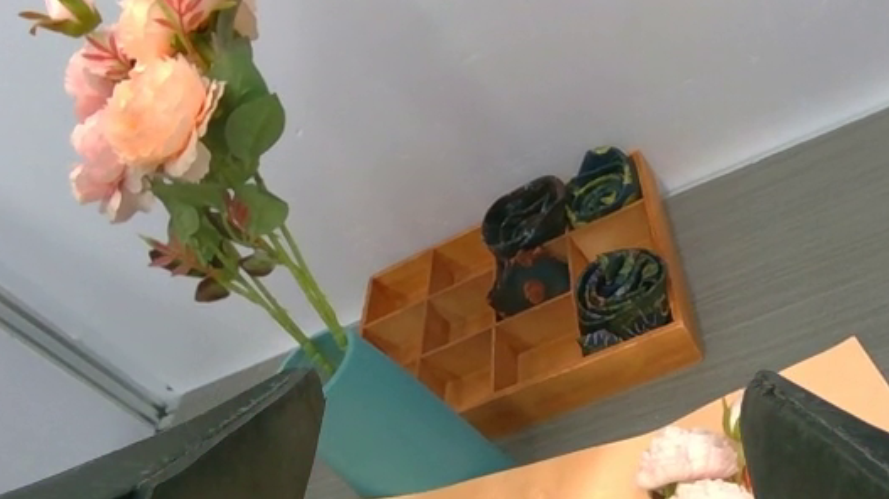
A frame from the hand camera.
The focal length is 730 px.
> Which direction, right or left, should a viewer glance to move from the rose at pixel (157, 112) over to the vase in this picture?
right
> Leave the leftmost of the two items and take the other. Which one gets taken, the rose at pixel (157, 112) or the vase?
the vase
